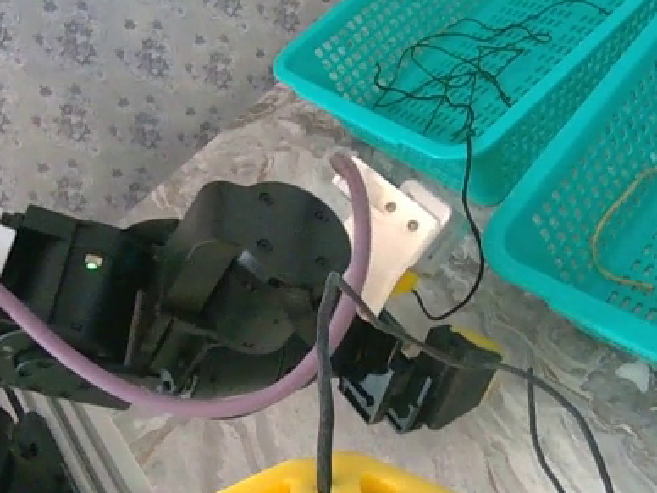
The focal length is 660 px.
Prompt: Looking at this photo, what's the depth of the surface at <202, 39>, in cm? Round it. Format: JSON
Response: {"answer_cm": 77}

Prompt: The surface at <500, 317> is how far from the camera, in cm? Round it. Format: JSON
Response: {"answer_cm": 48}

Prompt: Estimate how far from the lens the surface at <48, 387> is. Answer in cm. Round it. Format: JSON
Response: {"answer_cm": 30}

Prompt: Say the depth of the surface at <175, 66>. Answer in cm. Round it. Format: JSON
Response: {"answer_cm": 77}

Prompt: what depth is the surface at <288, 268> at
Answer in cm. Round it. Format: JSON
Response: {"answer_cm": 27}

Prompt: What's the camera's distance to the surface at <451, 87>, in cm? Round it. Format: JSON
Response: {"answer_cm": 65}

